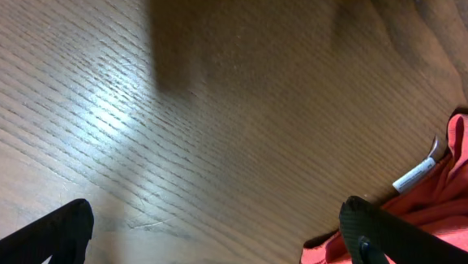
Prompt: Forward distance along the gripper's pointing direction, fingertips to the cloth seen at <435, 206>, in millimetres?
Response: 69 millimetres.

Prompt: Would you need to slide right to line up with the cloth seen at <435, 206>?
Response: yes

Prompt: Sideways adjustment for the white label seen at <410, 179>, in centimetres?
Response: 14.3 centimetres right.

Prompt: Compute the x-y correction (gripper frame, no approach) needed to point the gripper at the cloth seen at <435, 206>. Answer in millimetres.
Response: You'd move 157 millimetres right and 66 millimetres down.

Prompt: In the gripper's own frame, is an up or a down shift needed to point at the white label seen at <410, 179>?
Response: It's down.

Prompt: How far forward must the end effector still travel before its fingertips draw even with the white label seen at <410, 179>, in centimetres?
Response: That'd be 8.1 centimetres.

